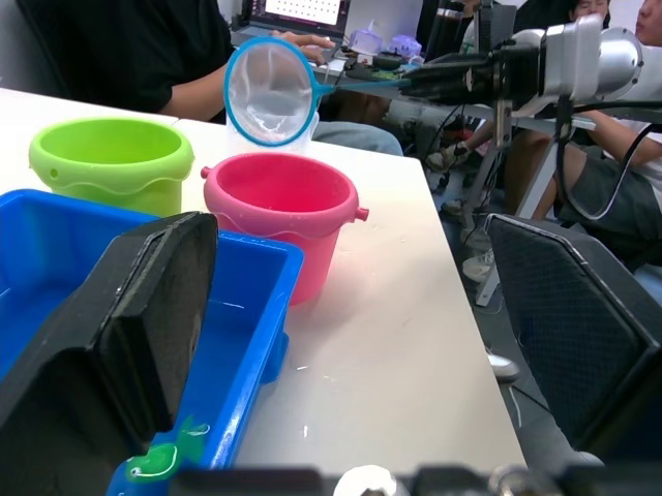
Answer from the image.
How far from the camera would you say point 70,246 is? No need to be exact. 11 inches
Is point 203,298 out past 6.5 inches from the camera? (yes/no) no
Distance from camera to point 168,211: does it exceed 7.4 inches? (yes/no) yes
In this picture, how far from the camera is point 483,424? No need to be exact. 10 inches
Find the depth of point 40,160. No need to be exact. 11 inches
